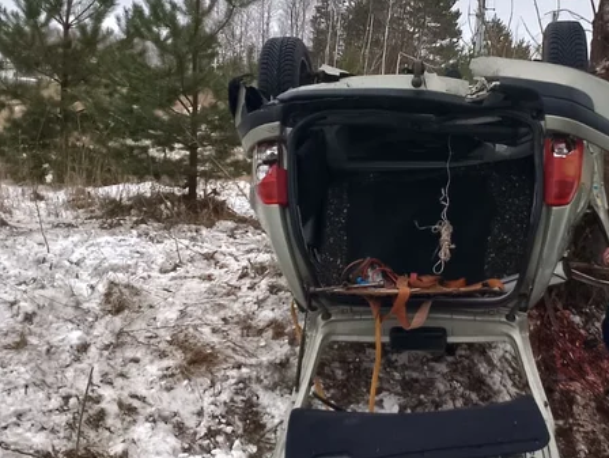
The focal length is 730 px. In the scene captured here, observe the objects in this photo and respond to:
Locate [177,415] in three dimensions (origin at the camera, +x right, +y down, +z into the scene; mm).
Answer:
(-574, 856, 3531)

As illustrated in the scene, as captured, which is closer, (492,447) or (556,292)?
(492,447)

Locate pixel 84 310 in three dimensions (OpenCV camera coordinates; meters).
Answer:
(-1.19, 0.44, 4.23)

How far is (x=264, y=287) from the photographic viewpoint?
464 centimetres

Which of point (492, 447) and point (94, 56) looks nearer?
point (492, 447)

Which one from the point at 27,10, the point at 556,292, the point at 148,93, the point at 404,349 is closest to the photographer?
the point at 404,349

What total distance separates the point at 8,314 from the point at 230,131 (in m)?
2.63

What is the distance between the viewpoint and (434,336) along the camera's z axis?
3133mm

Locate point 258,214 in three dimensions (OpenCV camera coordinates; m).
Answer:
(-0.18, -0.07, 3.14)

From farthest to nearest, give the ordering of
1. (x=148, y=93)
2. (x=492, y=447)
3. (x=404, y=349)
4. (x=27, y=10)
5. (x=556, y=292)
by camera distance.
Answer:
(x=27, y=10) → (x=148, y=93) → (x=556, y=292) → (x=404, y=349) → (x=492, y=447)

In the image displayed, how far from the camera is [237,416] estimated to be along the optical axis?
3.56m

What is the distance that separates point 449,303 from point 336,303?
1.63 ft

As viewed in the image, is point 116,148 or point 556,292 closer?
point 556,292

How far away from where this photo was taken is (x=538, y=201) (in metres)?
2.80

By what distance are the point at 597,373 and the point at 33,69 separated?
19.9 feet

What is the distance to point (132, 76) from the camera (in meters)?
6.17

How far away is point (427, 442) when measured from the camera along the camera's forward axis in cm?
259

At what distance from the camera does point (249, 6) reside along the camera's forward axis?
6.73 m

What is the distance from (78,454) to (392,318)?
144cm

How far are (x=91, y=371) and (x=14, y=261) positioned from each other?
1186mm

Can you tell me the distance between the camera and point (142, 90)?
6.11m

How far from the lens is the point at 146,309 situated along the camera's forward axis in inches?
170

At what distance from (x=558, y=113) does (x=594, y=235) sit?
6.88 ft
